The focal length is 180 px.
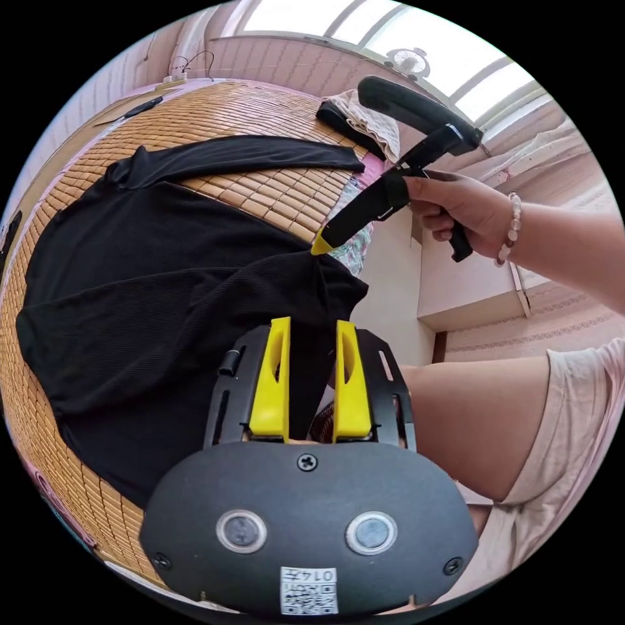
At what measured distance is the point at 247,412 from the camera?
6.4 cm

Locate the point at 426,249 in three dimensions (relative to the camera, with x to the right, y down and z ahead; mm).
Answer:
(794, -488, 1101)

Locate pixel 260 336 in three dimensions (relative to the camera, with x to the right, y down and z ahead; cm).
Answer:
(-3.1, 1.0, 10.2)

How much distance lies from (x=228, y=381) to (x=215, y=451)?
0.03 meters

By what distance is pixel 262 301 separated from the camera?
0.17m

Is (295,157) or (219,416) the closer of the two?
(219,416)

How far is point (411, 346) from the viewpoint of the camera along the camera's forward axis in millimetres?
926

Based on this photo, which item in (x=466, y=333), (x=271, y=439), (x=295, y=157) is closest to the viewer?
(x=271, y=439)

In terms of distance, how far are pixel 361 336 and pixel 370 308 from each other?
0.81 metres

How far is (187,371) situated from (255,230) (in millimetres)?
169

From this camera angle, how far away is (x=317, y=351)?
20.1 centimetres

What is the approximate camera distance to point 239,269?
17.1cm

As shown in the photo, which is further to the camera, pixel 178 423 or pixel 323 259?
pixel 323 259

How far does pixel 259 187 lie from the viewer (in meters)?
0.23

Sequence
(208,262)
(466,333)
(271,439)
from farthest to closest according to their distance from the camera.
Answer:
(466,333)
(208,262)
(271,439)

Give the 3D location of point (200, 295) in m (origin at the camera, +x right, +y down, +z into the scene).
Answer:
(-0.108, -0.022, 0.152)

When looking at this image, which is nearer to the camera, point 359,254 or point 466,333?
point 359,254

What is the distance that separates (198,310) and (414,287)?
1.15 m

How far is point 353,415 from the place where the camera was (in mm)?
66

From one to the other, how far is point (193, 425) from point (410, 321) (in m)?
1.05

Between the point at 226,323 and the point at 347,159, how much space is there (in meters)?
0.41

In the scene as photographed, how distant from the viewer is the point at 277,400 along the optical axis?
0.07 m

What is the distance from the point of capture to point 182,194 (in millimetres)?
167
